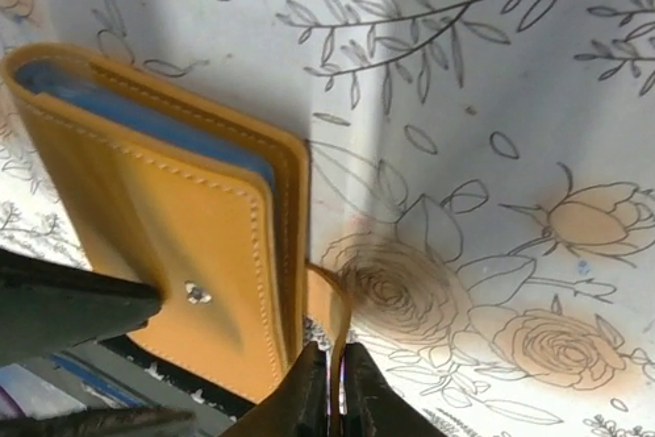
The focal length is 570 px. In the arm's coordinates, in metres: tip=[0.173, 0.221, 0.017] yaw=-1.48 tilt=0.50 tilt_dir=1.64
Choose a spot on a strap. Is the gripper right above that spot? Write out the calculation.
Strap: at (328, 302)
Spot straight below the gripper: (354, 324)
Error right in the picture ~ -0.009 m
Error up in the picture ~ 0.004 m
Picture right, in the arm's axes = (cos(yaw), sin(yaw)) = (cos(-1.48), sin(-1.48)) = (0.091, -0.996)
Picture up, in the arm's axes = (-sin(yaw), cos(yaw)) = (0.996, 0.091)
Move = error right * picture right + error up * picture up = -0.009 * (0.091, -0.996) + 0.004 * (0.996, 0.091) = (0.003, 0.009) m
Goal = tip + move = (0.173, 0.221) + (0.003, 0.009) = (0.176, 0.230) m
Distance to move = sqrt(0.003**2 + 0.009**2) = 0.009 m
Lined up (within 0.02 m)? 0.009 < 0.02, so yes
